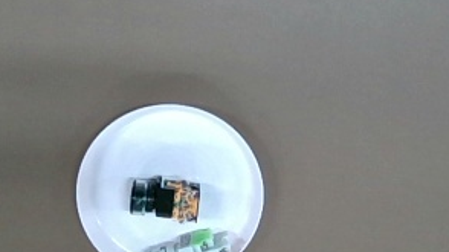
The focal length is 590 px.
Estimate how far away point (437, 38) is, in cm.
57.8
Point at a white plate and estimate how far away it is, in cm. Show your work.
Location: (180, 142)
Edge pixels: (77, 194), (263, 194)
Span in pixels = 263 - 77 = 186 px
Real span ≈ 18.4 cm
Depth = focal length × real span / span in pixels = 590 × 18.4 / 186 = 58.4 cm
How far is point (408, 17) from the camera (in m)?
0.574
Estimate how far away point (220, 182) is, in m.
0.596
